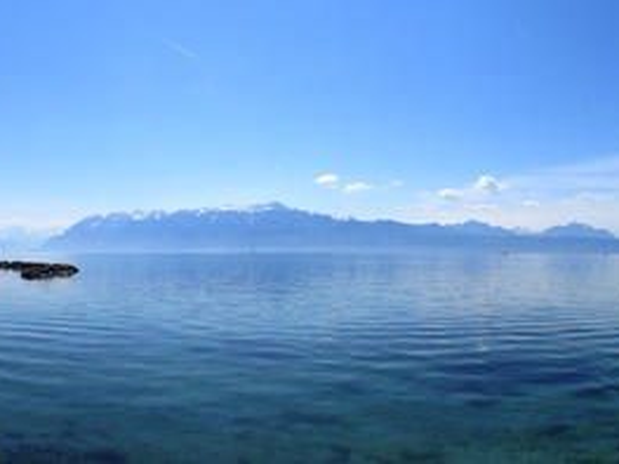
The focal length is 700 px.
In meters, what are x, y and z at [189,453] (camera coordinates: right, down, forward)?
(-2.48, 4.58, 14.42)

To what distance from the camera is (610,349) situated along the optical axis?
94.6 feet

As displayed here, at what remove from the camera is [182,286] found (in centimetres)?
7708

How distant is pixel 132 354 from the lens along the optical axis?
27.7 metres

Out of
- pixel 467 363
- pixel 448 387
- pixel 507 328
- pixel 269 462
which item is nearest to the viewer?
pixel 269 462

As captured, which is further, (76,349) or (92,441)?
(76,349)

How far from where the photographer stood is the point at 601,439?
15440 millimetres

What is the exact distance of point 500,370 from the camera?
23.8m

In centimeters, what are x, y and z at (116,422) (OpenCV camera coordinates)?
(-466, 462, 1687)

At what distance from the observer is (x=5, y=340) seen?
104 feet

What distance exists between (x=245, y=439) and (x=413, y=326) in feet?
74.6

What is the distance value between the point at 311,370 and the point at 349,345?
634 cm

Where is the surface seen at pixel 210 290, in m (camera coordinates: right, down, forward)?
(-9.72, 5.82, 68.68)

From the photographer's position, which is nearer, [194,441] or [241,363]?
[194,441]

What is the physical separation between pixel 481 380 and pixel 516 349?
23.8 feet

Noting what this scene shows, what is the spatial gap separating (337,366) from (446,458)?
10.9 meters

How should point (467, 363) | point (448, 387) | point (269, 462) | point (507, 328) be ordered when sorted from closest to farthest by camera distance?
1. point (269, 462)
2. point (448, 387)
3. point (467, 363)
4. point (507, 328)

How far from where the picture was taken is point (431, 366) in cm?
2487

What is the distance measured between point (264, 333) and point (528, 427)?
19687mm

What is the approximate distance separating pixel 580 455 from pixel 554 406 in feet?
14.3

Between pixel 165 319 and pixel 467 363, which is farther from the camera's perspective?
pixel 165 319

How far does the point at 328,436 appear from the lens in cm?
1570

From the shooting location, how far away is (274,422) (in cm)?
1688
